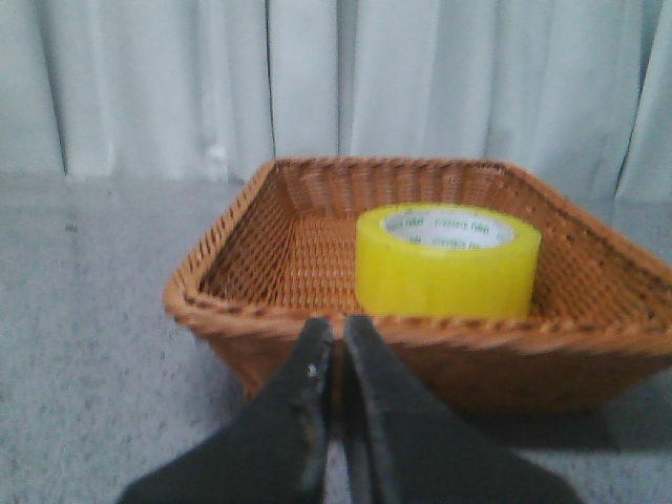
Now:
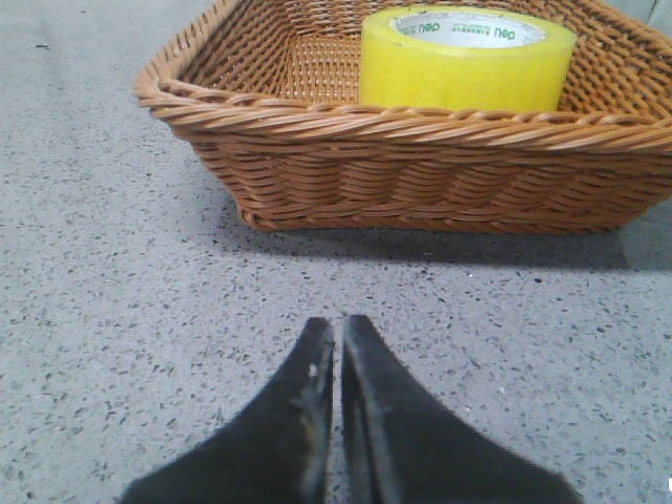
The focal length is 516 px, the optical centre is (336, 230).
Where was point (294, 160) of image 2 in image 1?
hidden
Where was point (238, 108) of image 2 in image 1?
[252, 320]
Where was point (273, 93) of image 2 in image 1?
[279, 277]
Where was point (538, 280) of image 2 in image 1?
hidden
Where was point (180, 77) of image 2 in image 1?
[201, 283]
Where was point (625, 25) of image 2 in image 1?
[584, 222]
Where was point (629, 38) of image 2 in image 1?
[588, 234]
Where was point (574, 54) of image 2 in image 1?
[543, 242]
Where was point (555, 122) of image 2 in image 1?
[523, 329]
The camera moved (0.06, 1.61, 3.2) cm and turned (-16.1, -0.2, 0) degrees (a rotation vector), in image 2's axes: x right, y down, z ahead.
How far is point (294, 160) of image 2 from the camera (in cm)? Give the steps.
In image 1: hidden, so can't triangulate
Estimated depth ≈ 18.9 cm
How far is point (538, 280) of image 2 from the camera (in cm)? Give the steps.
In image 1: hidden, so can't triangulate
Estimated depth ≈ 21.3 cm
